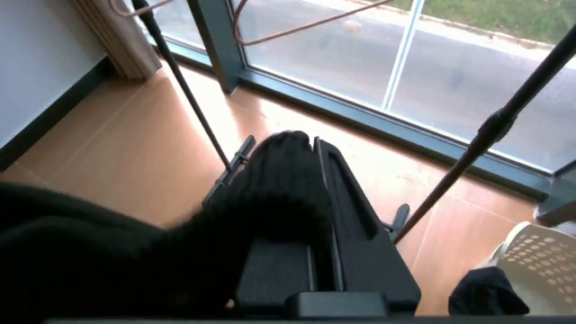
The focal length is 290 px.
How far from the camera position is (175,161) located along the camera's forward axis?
4.585 ft

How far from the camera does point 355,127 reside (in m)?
1.406

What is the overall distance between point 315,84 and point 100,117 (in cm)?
118.3

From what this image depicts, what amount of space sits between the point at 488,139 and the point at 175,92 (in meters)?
1.580

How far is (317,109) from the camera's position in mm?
1448

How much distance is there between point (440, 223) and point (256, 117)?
3.173 feet

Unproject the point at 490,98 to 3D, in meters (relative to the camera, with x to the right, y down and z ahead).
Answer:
(0.742, -0.234, 1.049)

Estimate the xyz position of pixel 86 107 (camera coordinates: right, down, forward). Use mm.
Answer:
(-1131, -314, 1635)

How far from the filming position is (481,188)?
1233mm

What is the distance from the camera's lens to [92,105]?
5.369ft

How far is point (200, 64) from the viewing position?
5.422 feet

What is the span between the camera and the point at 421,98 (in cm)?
120.8

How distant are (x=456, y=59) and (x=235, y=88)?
41.74 inches

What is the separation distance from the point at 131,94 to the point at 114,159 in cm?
44.7

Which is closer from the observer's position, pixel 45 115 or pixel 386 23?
pixel 386 23

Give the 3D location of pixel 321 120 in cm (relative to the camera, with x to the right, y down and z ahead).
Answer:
(17.8, -21.3, 145.9)

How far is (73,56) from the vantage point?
1.573 meters

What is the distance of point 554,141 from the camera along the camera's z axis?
41.22 inches

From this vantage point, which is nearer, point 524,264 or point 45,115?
point 524,264

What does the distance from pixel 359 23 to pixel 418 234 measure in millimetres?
839

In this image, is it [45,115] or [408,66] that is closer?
[408,66]
